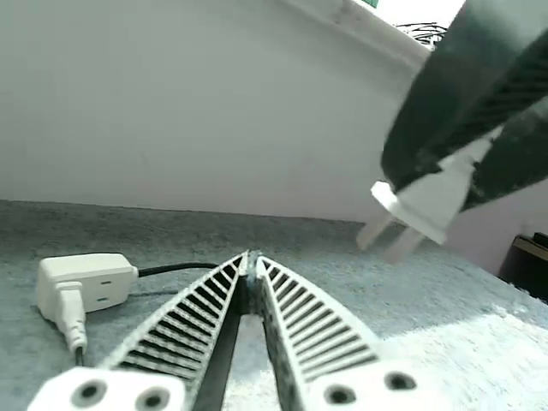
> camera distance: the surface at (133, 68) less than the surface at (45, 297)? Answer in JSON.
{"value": false}
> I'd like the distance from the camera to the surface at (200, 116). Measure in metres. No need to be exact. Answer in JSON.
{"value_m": 0.39}
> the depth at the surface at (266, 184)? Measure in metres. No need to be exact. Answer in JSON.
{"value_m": 0.47}
